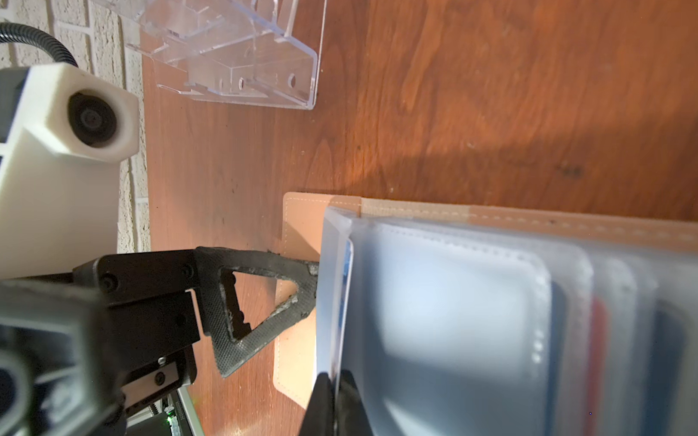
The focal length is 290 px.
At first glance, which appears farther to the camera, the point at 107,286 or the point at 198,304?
the point at 198,304

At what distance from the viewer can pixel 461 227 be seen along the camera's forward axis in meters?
0.083

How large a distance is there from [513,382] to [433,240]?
3.7 cm

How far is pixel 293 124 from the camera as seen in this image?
0.145 m

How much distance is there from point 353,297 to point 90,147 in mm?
117

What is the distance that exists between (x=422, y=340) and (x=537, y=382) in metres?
0.029

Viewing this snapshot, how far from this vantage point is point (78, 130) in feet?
0.358

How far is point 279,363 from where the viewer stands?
0.583 feet

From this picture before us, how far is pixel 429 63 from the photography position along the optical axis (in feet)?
0.295

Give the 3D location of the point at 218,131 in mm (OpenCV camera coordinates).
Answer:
(-102, -63, 222)

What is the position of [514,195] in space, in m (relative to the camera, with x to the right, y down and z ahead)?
(0.042, -0.005, 0.076)

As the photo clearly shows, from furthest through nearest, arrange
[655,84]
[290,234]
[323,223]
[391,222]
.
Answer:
[290,234], [323,223], [391,222], [655,84]

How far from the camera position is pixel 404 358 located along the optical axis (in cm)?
9.1

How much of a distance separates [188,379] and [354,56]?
16.8cm

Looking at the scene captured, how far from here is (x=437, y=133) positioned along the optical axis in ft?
0.296

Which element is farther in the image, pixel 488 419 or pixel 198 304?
pixel 198 304

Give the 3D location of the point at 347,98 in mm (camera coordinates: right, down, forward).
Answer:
(-1, -44, 116)

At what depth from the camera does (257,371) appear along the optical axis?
8.15 inches

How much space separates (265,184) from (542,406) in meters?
0.154

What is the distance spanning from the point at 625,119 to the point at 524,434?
6.8cm

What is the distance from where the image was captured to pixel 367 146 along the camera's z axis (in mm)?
111

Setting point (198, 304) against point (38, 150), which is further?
point (198, 304)

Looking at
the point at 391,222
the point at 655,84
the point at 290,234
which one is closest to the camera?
the point at 655,84
